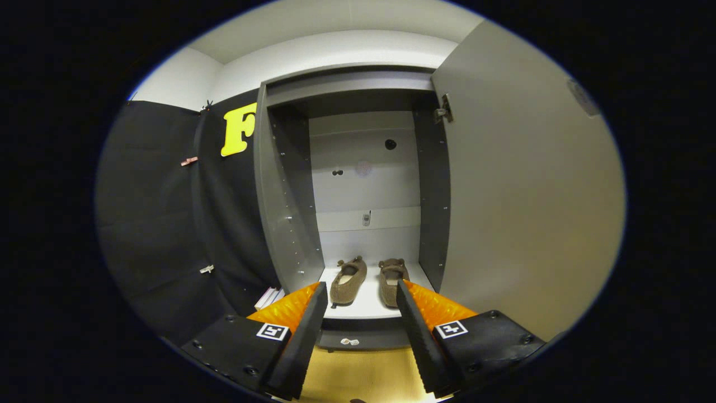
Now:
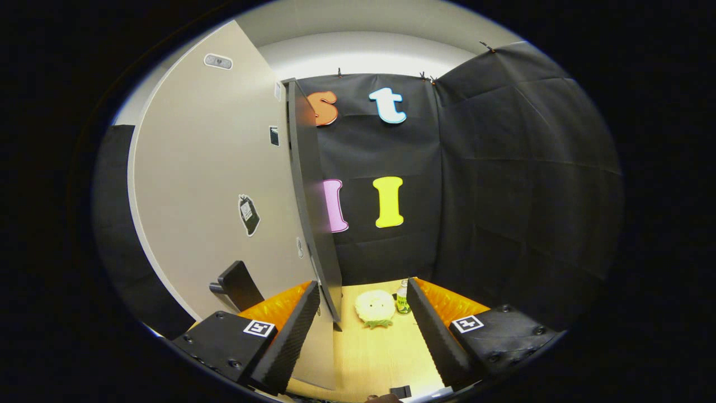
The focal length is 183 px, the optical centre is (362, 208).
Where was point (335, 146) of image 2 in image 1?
hidden
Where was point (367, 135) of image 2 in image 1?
hidden
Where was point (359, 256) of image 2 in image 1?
hidden
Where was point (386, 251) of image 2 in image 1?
hidden
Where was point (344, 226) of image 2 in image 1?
hidden
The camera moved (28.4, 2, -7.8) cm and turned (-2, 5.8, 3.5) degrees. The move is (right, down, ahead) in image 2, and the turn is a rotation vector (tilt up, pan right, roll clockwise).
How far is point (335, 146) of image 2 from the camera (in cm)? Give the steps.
Match in image 1: hidden, so can't triangulate
Depth by eye ≈ 82.9 cm
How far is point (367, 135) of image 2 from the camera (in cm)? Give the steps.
Match in image 1: hidden, so can't triangulate
Depth by eye ≈ 83.0 cm
